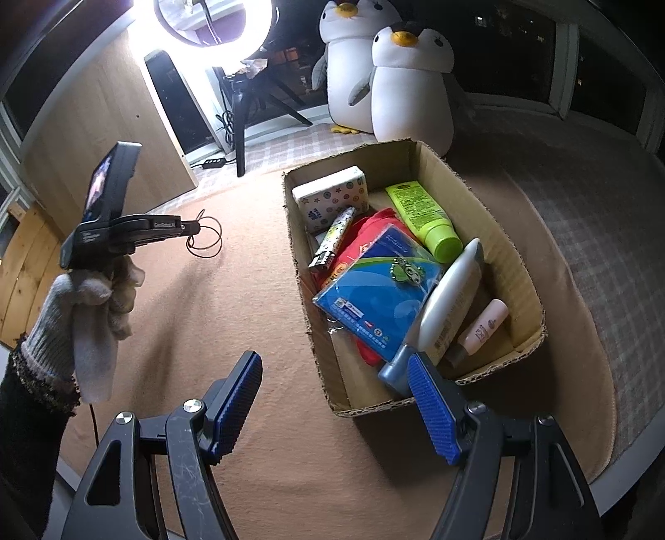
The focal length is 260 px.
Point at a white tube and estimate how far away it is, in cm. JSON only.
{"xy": [449, 303], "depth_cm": 17.3}
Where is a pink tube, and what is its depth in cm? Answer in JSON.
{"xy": [486, 326], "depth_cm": 18.0}
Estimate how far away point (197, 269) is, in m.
0.320
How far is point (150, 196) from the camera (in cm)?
43.7
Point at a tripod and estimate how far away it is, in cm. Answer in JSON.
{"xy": [239, 137], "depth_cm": 37.7}
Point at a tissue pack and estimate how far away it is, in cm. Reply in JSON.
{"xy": [332, 197], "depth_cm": 25.4}
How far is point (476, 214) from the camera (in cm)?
20.7
